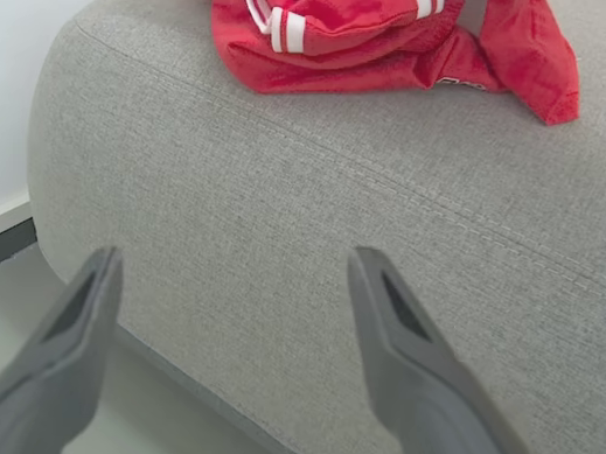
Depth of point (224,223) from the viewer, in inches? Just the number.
13.4
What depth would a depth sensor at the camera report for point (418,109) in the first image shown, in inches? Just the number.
13.1
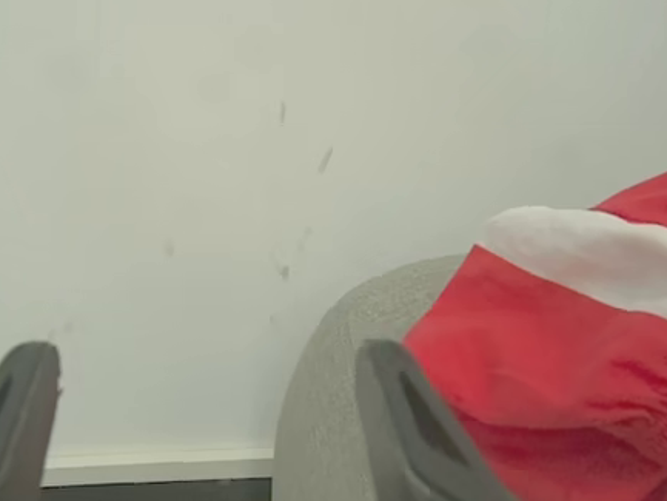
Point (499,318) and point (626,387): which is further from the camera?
point (499,318)
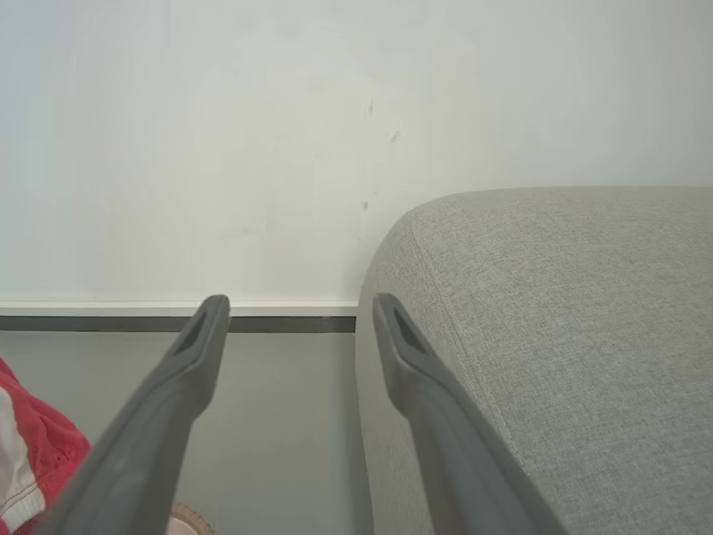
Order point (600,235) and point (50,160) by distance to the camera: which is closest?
point (600,235)
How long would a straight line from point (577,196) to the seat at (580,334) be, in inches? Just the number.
7.4
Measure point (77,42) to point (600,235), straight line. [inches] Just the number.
21.7
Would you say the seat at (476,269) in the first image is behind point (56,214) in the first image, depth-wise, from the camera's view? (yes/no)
no
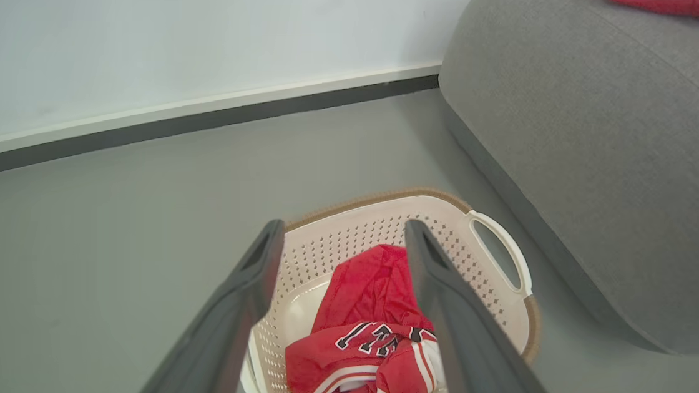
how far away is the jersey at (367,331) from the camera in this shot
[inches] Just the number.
13.2
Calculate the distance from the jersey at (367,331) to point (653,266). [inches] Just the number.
12.6
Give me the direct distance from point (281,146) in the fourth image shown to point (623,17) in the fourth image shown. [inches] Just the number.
20.5
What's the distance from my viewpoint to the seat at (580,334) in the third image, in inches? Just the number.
7.8
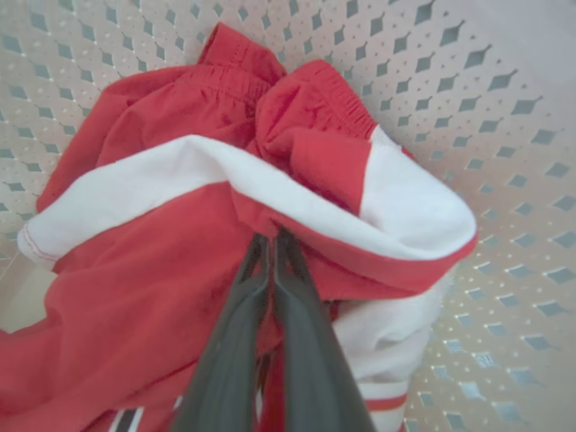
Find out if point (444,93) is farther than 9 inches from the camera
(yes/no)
no
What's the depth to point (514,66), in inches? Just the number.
4.1
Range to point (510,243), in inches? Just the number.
4.7
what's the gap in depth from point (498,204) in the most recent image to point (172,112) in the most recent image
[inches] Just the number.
1.5
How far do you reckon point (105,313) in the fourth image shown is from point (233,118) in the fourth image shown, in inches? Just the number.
15.8
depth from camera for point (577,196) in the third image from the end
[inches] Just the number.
13.4
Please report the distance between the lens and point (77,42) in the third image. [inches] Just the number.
14.9
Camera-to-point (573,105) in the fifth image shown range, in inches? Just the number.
3.9
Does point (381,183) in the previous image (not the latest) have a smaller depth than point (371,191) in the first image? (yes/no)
no
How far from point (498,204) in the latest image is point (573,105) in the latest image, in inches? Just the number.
1.7
